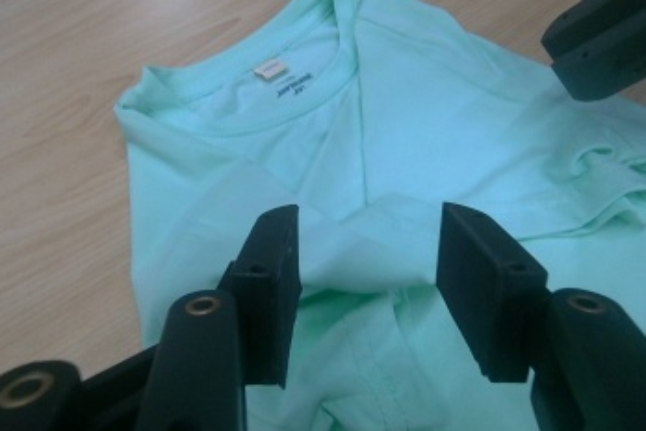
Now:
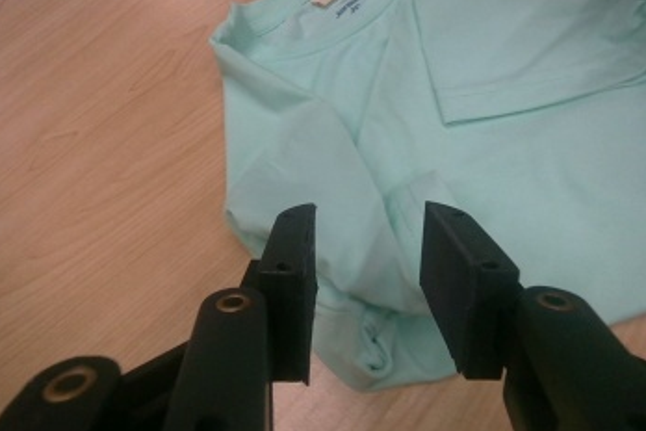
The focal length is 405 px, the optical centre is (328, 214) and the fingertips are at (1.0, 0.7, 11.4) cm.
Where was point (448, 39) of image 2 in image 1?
[390, 146]
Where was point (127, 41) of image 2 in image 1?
[36, 75]
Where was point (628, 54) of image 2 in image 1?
[568, 201]
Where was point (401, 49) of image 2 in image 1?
[340, 148]
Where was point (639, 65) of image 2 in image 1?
[578, 217]
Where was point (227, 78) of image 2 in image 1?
[136, 149]
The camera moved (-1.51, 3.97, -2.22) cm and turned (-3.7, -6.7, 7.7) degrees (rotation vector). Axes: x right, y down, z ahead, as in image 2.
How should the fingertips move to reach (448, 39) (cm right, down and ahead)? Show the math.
In image 1: (390, 146)
Lens distortion: small
Corrected for the turn = (390, 146) rotated by (3.7, 6.7, -7.7) degrees = (429, 106)
Disparity in y = 106 − 39 = 67 px
Pixels from centre = 106 − 214 = -108 px
Depth = (focal length × move down − pixels from centre × move ahead) / disparity = (405 × 3.97 − (-108) × (-2.22)) / 67 = (1607.85 − 239.76) / 67 = 1368.09 / 67 = 20.4 cm
Right of the camera = (x − centre x) × depth / focal length = (448 − 328) × 20.4 / 405 = 6.0 cm
Down from the camera = (y − centre y) × depth / focal length = (39 − 214) × 20.4 / 405 = -8.8 cm
Offset = (right, down, depth) − fingertips = (6.0, -8.8, 20.4) − (1.0, 0.7, 11.4) = (5.0, -9.5, 9.0) cm
Would the fingertips close on that exact spot? no
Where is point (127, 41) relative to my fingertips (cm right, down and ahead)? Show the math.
In image 1: (36, 75)
Lens distortion: small
Corrected for the turn = (36, 75) rotated by (3.7, 6.7, -7.7) degrees = (81, 92)
Disparity in y = 92 − 41 = 51 px
Pixels from centre = 92 − 214 = -122 px
Depth = (focal length × move down − pixels from centre × move ahead) / disparity = (405 × 3.97 − (-122) × (-2.22)) / 51 = (1607.85 − 270.84) / 51 = 1337.01 / 51 = 26.2 cm
Right of the camera ≈ -13.2 cm
Down from the camera ≈ -11.3 cm
Offset = (right, down, depth) − fingertips = (-13.2, -11.3, 26.2) − (1.0, 0.7, 11.4) = (-14.2, -12.0, 14.8) cm
Would the fingertips close on that exact spot? no
